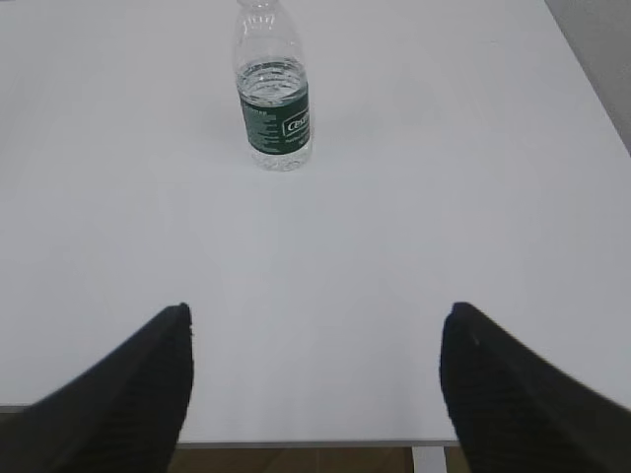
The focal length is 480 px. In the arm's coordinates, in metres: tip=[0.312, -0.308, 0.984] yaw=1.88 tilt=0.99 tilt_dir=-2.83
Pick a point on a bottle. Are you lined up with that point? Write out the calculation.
Bottle: at (274, 91)
Where the gripper would land if lowered vertically: (306, 448)
Error right in the image ≈ -0.026 m
Error up in the image ≈ 0.252 m
Image right, in the arm's axes = (cos(yaw), sin(yaw)) = (cos(1.88), sin(1.88)) = (-0.304, 0.953)
Image up, in the arm's axes = (-sin(yaw), cos(yaw)) = (-0.953, -0.304)
Move = error right × image right + error up × image up = -0.026 × (-0.304, 0.953) + 0.252 × (-0.953, -0.304) = (-0.232, -0.101) m
Target = tip + move = (0.312, -0.308) + (-0.232, -0.101) = (0.080, -0.409) m
Length of the move = √((-0.232)² + (-0.101)²) = 0.253 m
Lined up (within 0.02 m)? 0.253 ≥ 0.02, so no
